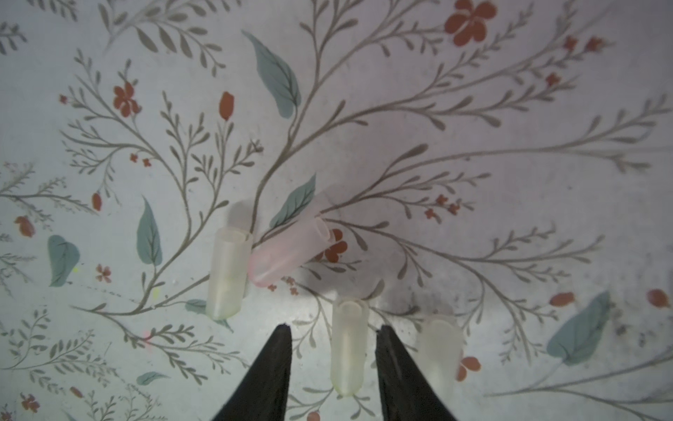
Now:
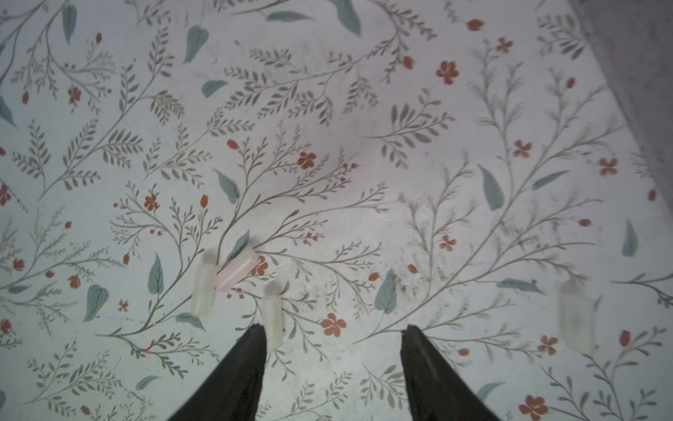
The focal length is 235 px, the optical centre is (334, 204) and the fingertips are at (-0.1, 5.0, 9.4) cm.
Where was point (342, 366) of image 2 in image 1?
out of view
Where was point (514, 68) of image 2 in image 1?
out of view
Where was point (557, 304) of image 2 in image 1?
out of view
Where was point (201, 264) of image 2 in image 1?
[224, 228]
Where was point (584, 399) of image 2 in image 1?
out of view
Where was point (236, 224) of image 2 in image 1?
[290, 160]
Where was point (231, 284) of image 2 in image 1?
[277, 274]
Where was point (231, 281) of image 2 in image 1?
[278, 271]
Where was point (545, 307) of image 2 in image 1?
out of view
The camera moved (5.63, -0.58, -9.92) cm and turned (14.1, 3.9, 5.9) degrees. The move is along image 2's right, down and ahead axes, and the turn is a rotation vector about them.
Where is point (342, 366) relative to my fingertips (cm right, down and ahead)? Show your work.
Match in image 1: out of view, so can't triangulate
Depth by eye ≈ 18.9 cm
Right of the camera ≈ 0.7 cm
Down from the camera ≈ 12.2 cm
Offset = (right, down, depth) - fingertips = (0.7, 12.2, 18.9) - (-0.1, 5.0, 9.4) = (0.8, 7.2, 9.5) cm
Between the fingers? no
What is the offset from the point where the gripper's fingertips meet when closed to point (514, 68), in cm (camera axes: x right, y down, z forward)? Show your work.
Match in image 1: out of view, so can't triangulate
Depth by eye ≈ 18.0 cm
Right of the camera ≈ 13.9 cm
Down from the camera ≈ -9.8 cm
Offset = (right, down, depth) - fingertips = (13.9, -9.8, 18.0) - (-0.1, 5.0, 9.4) = (14.0, -14.8, 8.6) cm
Between the fingers? no
